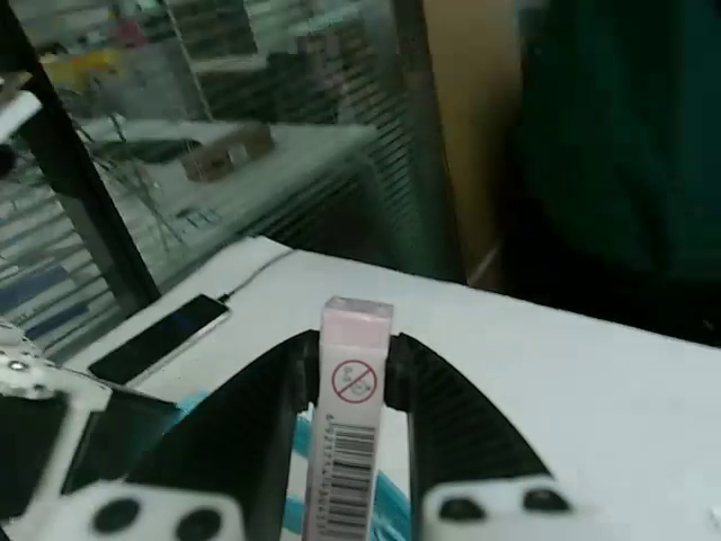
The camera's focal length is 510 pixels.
### Of the point at <625, 496> and the dark phone @ <158, 338>, which sits deeper in the scene?
the dark phone @ <158, 338>

### i need the depth for the point at <165, 21>
No need to be exact.
28 inches

### Of the point at <165, 219> and the point at <499, 299>, which one is farther from the camera?
the point at <165, 219>

### Along the viewing direction, how far away is the point at <702, 424>? No need to be exact.
15 inches

### Compare the point at <350, 344> with the point at <394, 440>: which one is closer to the camera?
the point at <350, 344>

### Say how far the dark phone @ <158, 338> is from the point at <394, 440>. No need to be exact.
13 inches

